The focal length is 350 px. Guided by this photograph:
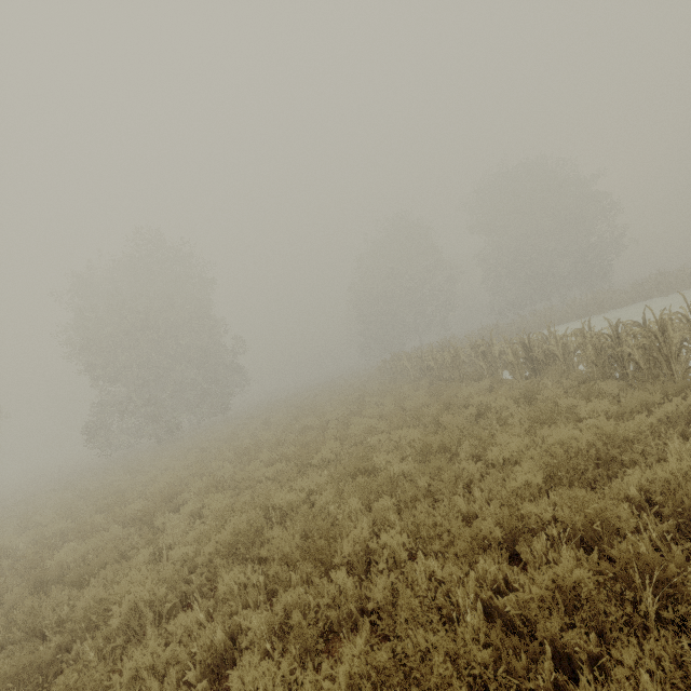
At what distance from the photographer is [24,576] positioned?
310 inches

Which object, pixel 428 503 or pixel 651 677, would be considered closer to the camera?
pixel 651 677

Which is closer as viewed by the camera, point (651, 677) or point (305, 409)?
point (651, 677)

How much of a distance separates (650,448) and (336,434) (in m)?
7.69

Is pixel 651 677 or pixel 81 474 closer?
pixel 651 677

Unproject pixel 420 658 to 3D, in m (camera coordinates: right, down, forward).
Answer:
(0.63, 2.61, 2.88)

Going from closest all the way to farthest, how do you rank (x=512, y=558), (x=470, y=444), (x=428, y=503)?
(x=512, y=558) → (x=428, y=503) → (x=470, y=444)

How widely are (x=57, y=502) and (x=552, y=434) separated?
18.0m

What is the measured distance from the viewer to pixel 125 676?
3373mm

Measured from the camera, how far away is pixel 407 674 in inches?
108

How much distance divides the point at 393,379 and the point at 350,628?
1704cm

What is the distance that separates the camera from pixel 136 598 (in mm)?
4582

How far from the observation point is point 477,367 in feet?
52.1

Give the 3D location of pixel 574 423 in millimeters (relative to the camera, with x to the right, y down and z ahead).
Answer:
(4438, 1514, 6684)

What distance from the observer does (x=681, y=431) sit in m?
5.16

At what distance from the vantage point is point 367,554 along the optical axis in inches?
185

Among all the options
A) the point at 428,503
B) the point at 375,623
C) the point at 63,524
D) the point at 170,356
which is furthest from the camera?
the point at 170,356
